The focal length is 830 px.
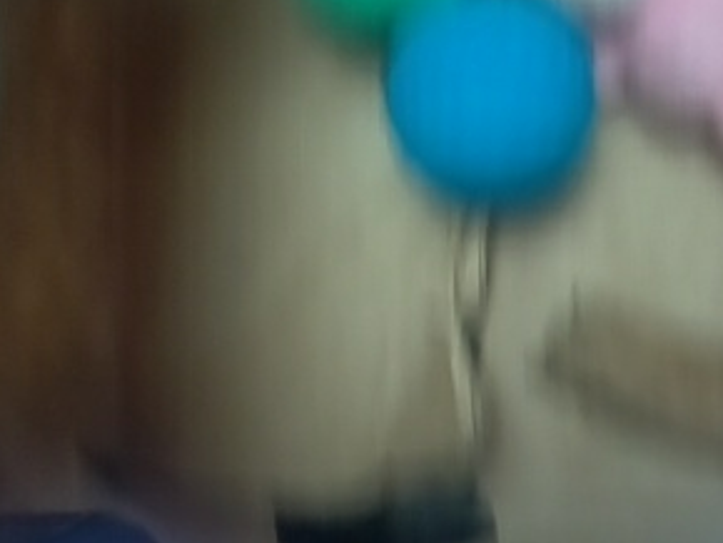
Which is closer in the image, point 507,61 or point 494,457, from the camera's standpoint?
point 507,61

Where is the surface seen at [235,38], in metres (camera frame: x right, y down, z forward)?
(-0.029, -0.053, 0.191)

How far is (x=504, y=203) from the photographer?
0.495 ft

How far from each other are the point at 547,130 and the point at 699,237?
0.055 meters

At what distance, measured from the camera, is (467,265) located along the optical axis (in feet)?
0.570

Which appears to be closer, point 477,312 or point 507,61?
point 507,61

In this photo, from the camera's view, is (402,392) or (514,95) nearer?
(514,95)

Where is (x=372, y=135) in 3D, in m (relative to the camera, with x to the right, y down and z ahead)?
(0.002, -0.030, 0.185)

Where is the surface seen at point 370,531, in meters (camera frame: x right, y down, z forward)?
(0.002, 0.058, 0.183)

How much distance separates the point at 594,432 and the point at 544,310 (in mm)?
29

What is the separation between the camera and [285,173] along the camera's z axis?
189 mm

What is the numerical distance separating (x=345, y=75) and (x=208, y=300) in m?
0.060

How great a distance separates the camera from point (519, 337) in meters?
0.180

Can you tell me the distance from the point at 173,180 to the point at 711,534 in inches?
5.72

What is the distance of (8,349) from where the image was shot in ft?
0.596

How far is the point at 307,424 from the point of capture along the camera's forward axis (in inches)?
7.39

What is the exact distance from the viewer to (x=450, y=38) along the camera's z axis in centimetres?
14.1

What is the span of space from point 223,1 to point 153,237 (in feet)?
0.186

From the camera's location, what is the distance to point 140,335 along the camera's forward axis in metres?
0.197

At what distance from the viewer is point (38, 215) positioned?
18.8cm

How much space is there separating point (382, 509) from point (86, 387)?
0.244 feet
